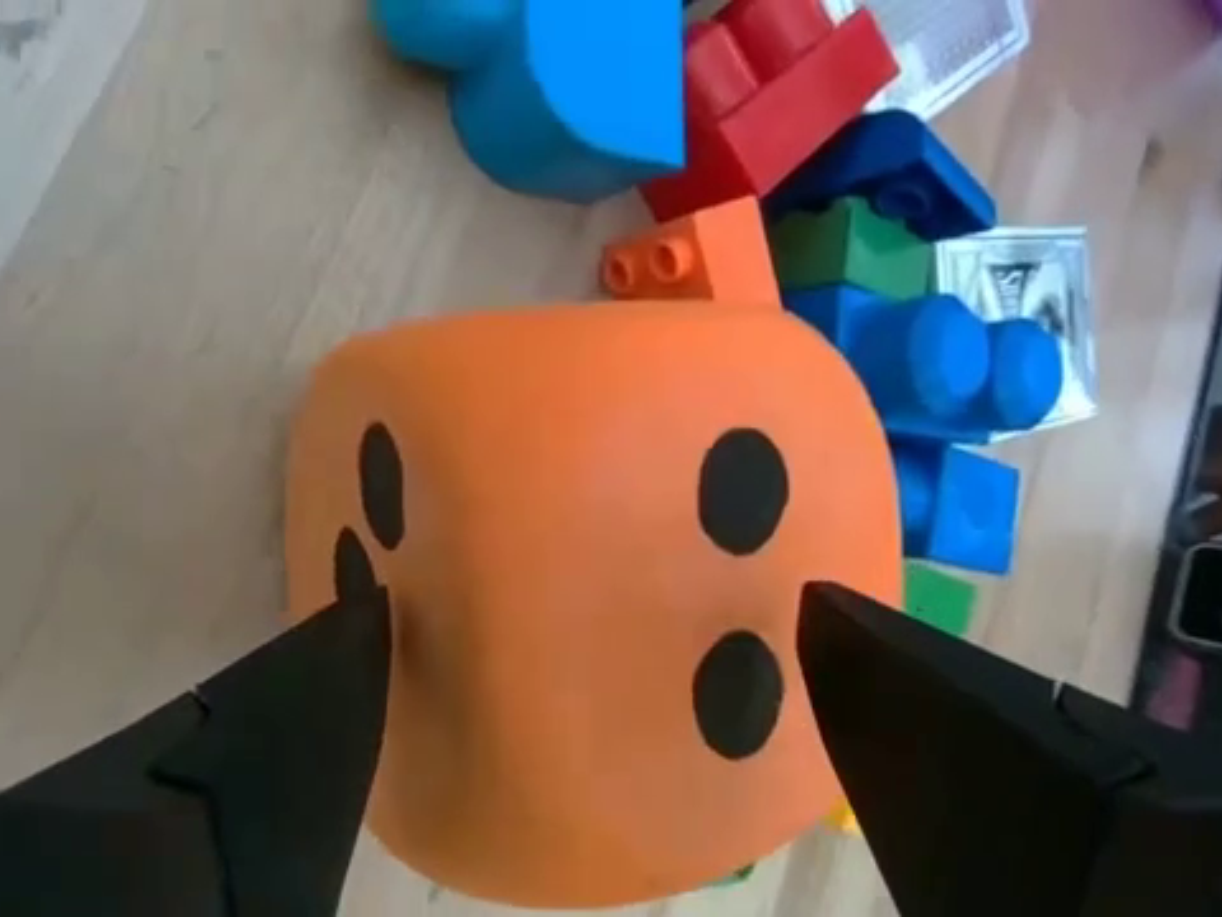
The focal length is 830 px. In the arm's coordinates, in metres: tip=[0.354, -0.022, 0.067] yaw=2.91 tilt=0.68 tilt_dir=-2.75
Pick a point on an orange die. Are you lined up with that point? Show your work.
Orange die: pixel (586, 485)
Going straight down, the gripper lands at: (592, 611)
Error right in the picture ≈ -0.010 m
Error up in the picture ≈ 0.017 m
Picture right, in the arm's axes = (cos(yaw), sin(yaw)) = (cos(2.91), sin(2.91)) = (-0.973, 0.230)
Picture up, in the arm's axes = (-sin(yaw), cos(yaw)) = (-0.230, -0.973)
Move = error right × picture right + error up × picture up = -0.010 × (-0.973, 0.230) + 0.017 × (-0.230, -0.973) = (0.006, -0.019) m
New position = tip + move = (0.354, -0.022) + (0.006, -0.019) = (0.360, -0.041) m
Distance to move = √(0.006² + (-0.019)²) = 0.01992 m
Lined up (within 0.02 m)? 0.01992 < 0.02, so yes
